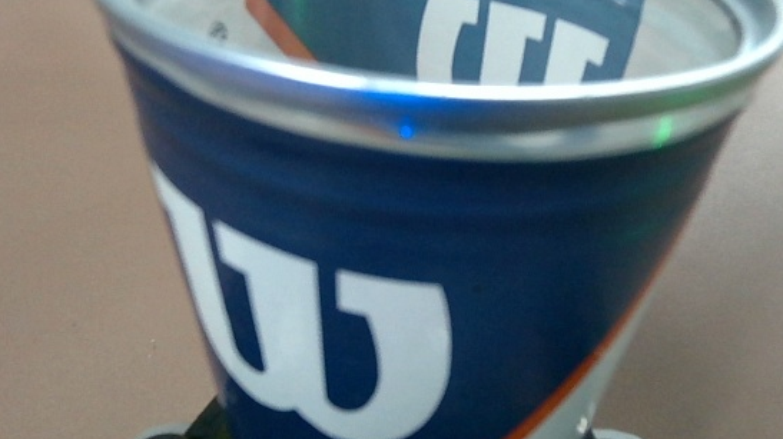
> What distance separates the blue Wilson ball can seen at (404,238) from the camera? Tell me briefly.
Estimated at 7.3 centimetres.
> how far left right up down to get on the blue Wilson ball can
Reply in plain English.
0.6 centimetres to the right and 6.5 centimetres up to line up with the blue Wilson ball can.
